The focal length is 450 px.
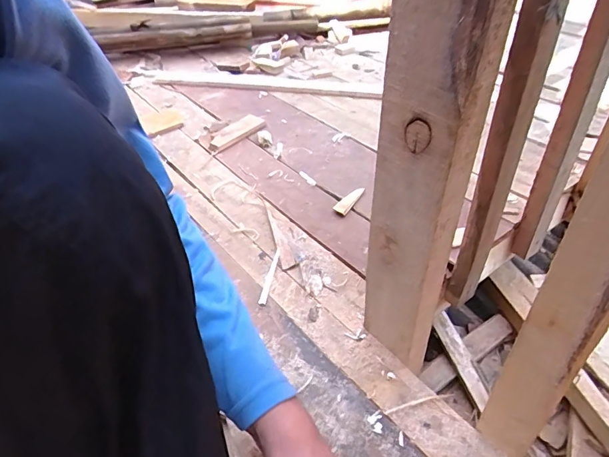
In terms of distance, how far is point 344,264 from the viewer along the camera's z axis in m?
0.78

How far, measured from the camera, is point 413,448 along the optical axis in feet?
1.76

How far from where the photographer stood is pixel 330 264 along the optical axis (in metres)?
0.79

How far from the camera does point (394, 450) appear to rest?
1.746 ft

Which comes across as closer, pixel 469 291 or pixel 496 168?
pixel 496 168

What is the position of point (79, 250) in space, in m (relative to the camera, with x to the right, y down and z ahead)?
(-0.086, 0.009, 0.172)

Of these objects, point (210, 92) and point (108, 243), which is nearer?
point (108, 243)

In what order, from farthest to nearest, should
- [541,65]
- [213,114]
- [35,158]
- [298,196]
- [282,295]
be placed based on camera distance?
1. [213,114]
2. [298,196]
3. [282,295]
4. [541,65]
5. [35,158]

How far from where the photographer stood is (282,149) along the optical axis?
1.10 m

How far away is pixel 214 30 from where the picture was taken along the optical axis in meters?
1.79

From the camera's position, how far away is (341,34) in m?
1.82

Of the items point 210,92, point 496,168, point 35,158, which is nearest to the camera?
point 35,158

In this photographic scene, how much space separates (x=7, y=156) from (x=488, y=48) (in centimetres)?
34.2

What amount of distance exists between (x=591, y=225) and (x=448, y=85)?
0.16 metres

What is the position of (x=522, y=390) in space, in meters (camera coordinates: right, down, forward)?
(0.221, 0.164, 0.455)

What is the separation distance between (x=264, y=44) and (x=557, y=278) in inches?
60.25

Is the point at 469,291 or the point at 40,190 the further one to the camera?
the point at 469,291

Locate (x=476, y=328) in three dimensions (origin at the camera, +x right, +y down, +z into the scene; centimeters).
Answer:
(40.2, 23.5, 104.8)

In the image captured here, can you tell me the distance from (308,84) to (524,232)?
89.4 cm

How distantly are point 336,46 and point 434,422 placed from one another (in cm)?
156.1

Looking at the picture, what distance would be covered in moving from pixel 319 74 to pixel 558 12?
1108mm

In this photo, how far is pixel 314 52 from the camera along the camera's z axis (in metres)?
1.69

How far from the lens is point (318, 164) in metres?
1.05
